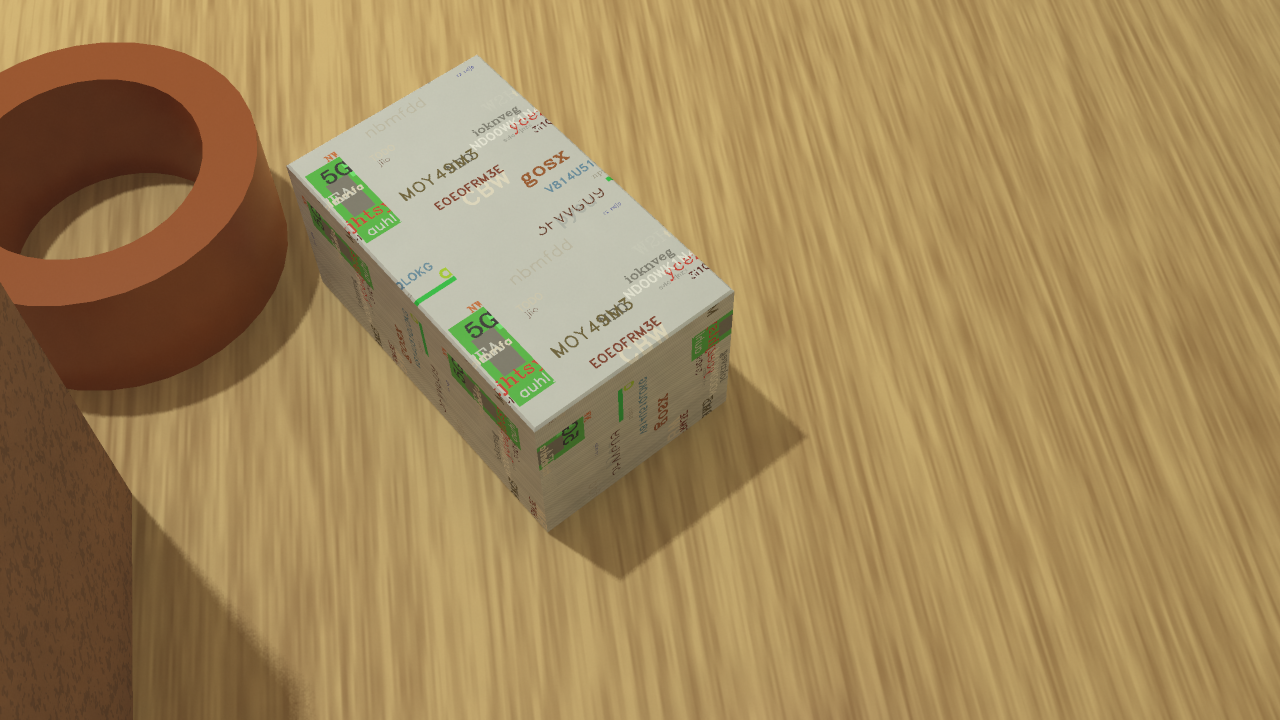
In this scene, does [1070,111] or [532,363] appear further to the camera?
[1070,111]

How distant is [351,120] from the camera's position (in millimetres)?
549

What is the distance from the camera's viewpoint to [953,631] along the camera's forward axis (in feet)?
1.431

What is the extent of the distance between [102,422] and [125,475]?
0.074 ft

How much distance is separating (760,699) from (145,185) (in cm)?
28.8

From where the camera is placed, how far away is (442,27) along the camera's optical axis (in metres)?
0.575

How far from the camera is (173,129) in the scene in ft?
1.672

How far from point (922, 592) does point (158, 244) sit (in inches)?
10.11

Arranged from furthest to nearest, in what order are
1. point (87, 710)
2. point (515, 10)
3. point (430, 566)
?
1. point (515, 10)
2. point (430, 566)
3. point (87, 710)

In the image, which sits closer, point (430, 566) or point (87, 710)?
point (87, 710)

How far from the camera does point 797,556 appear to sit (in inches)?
17.71

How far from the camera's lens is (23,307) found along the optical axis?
0.446 m

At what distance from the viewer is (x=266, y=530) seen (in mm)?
456

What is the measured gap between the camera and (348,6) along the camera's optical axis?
582mm

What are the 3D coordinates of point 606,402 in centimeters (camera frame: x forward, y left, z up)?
(42.1, 1.0, -1.2)

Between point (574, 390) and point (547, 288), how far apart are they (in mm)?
36

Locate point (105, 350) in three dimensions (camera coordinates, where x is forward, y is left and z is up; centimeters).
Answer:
(46.6, 16.9, 0.3)

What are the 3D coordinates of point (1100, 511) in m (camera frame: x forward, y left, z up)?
(0.457, -0.143, -0.047)

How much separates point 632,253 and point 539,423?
0.064m

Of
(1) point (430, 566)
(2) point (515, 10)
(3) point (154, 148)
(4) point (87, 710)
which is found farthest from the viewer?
(2) point (515, 10)

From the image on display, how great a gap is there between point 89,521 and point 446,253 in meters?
0.126

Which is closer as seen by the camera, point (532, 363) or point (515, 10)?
point (532, 363)

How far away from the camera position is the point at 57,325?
45.3cm
